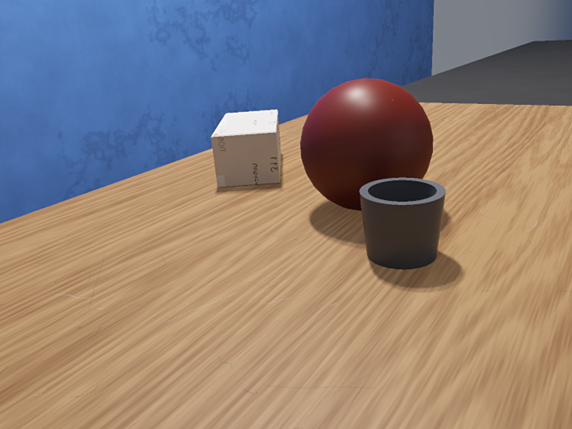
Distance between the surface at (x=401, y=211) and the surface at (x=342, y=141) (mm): 58
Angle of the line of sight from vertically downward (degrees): 69
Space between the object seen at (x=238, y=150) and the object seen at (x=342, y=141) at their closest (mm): 41
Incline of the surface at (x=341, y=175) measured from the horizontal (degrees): 77
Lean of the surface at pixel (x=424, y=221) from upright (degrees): 5
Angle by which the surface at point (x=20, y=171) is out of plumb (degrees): 0
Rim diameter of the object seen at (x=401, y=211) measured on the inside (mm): 30
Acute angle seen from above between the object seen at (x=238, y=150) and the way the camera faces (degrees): 2
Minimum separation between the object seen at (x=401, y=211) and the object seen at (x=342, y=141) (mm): 10
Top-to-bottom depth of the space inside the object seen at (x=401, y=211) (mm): 25
